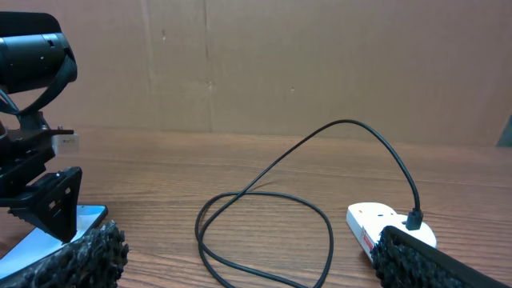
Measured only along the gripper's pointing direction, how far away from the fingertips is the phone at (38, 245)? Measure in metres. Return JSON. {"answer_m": 0.159}
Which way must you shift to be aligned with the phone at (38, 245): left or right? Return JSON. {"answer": "left"}
